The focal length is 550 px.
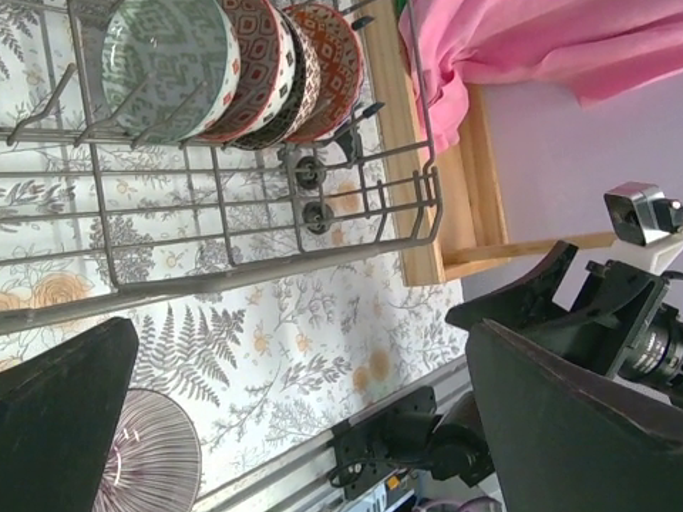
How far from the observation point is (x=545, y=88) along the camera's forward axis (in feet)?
2.698

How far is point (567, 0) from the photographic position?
710mm

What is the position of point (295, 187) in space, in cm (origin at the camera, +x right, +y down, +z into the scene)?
(-5.0, -7.3, 58.5)

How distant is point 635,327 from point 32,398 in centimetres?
37.4

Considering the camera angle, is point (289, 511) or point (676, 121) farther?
point (676, 121)

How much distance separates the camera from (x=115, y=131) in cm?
43.0

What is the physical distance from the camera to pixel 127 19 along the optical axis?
1.317 feet

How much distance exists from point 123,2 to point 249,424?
366 millimetres

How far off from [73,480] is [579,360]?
35.1cm

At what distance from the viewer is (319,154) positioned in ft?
2.063

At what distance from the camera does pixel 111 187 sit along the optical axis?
42.5cm

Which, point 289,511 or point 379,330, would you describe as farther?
point 379,330

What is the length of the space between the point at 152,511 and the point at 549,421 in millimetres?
361

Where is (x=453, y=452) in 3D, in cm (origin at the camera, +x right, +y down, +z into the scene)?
(11.1, 19.7, 55.9)

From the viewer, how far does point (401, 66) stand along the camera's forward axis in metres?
0.693

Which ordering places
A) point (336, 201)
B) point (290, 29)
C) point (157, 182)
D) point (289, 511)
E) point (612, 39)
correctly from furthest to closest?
point (612, 39), point (336, 201), point (289, 511), point (157, 182), point (290, 29)

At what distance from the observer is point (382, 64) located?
2.331ft

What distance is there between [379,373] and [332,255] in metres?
0.318

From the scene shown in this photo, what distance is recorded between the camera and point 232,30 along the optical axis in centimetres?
37.0

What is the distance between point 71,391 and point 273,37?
1.057 ft

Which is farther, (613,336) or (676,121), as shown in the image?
(676,121)

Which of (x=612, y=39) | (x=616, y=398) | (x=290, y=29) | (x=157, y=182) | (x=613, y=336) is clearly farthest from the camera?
(x=612, y=39)

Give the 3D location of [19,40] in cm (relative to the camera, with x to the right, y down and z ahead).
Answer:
(-23.1, -15.4, 37.9)
